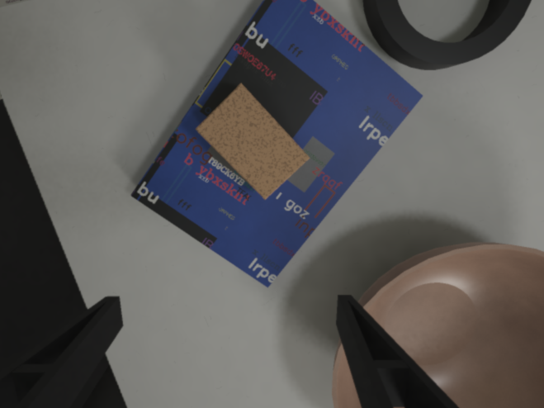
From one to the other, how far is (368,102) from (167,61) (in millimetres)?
141

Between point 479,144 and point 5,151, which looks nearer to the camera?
point 479,144

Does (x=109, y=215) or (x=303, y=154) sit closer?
(x=303, y=154)

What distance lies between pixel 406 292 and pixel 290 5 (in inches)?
9.09

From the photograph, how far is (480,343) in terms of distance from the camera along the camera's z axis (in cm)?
28.4

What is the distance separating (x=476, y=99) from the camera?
9.44 inches

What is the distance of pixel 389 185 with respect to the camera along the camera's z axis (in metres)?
0.255

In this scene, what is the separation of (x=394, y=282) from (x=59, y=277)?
597mm

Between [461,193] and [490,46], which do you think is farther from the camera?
[461,193]

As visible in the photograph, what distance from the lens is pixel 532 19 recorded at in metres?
0.227

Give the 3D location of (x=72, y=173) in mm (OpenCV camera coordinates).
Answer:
(-148, -22, 248)

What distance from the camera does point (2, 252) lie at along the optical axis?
19.26 inches

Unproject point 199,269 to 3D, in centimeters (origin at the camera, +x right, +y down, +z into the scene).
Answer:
(-5.8, 5.2, 26.9)

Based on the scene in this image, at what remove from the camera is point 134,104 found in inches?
9.33

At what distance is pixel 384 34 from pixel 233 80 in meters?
0.103

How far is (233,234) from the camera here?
0.796 feet

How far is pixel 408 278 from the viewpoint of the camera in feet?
0.875
